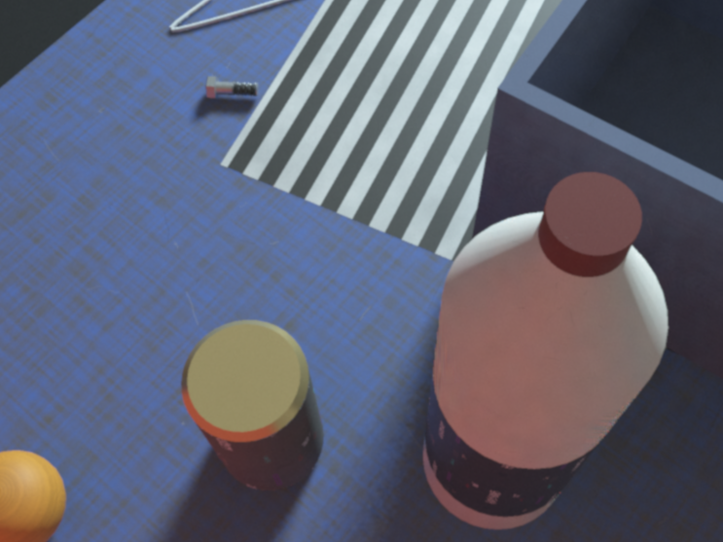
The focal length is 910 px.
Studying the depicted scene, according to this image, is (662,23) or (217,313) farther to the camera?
(662,23)

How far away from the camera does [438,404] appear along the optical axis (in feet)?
1.394

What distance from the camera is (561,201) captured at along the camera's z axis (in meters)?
0.290

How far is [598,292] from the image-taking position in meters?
0.305

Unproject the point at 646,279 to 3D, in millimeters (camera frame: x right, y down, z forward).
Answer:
(104, 3, 332)

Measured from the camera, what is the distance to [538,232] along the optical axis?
0.991 feet

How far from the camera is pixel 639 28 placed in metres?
0.704

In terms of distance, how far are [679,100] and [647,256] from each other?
8.01 inches

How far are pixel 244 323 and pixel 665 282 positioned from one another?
0.246 meters

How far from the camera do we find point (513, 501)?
47.4 centimetres

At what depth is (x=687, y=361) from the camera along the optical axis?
1.939ft

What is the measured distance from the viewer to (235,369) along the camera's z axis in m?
0.469

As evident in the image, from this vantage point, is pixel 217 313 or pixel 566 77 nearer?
pixel 566 77

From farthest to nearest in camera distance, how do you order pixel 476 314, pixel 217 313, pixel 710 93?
1. pixel 710 93
2. pixel 217 313
3. pixel 476 314

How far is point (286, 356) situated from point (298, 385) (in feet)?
0.056

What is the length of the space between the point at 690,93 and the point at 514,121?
9.73 inches

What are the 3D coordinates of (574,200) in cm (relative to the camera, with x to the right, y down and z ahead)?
(6.7, -2.2, 29.0)
